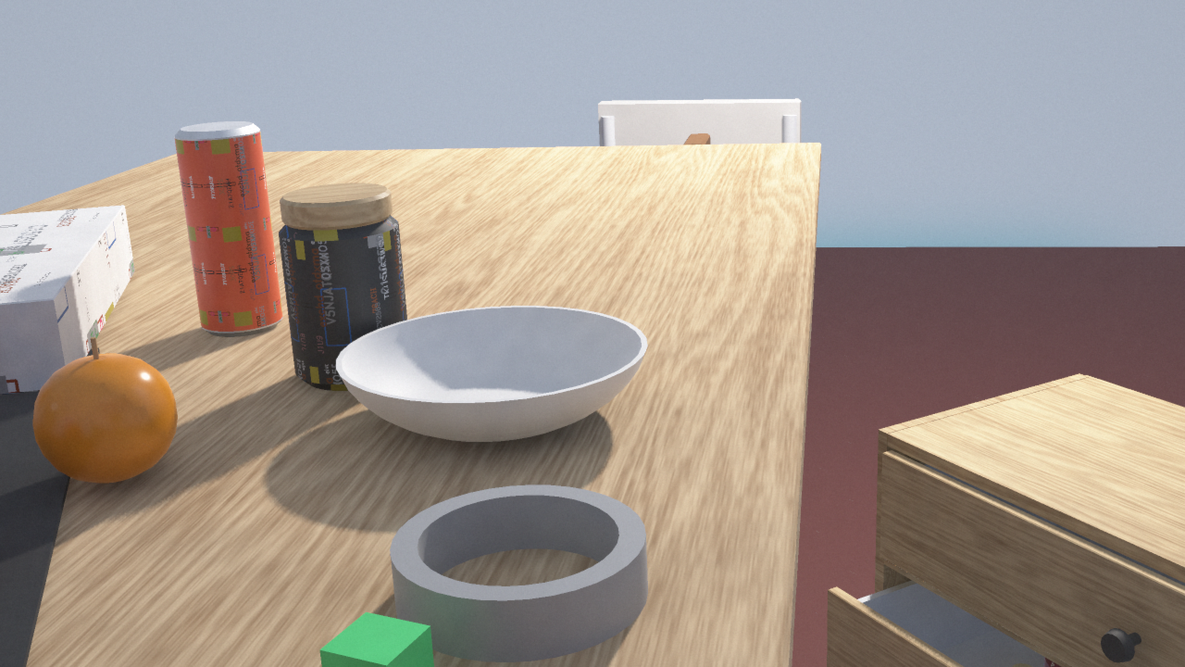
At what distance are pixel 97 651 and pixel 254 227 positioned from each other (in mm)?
402

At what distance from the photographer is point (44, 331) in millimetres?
728

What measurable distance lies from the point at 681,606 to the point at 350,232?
31.6 cm

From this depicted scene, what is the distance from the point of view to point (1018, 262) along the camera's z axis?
4.58m

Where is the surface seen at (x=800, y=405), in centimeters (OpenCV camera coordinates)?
(10.9, 3.8, 66.9)

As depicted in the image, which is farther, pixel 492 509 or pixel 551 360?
pixel 551 360

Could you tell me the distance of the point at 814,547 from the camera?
254.4 centimetres

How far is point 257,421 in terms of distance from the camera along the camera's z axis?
2.236 ft

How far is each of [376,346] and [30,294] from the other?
0.695 feet

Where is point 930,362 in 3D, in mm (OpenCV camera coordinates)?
(948, 82, 3580)

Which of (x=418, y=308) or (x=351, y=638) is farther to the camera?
(x=418, y=308)

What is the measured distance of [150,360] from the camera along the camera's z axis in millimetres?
794

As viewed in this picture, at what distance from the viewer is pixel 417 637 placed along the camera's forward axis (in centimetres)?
41.3

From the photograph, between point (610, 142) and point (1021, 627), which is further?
point (610, 142)

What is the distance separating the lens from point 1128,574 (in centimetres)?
104.5

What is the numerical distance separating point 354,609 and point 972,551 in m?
0.85

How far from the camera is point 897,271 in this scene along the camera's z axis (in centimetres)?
452.8
